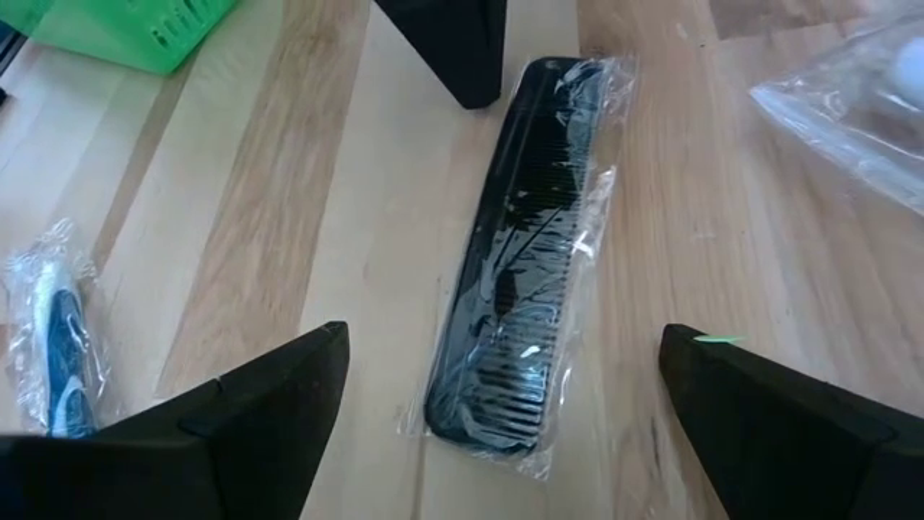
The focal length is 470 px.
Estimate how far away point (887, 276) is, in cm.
10.7
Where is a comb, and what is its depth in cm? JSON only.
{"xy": [527, 260], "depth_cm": 13.1}
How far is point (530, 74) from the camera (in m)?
0.162
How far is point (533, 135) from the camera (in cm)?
15.0
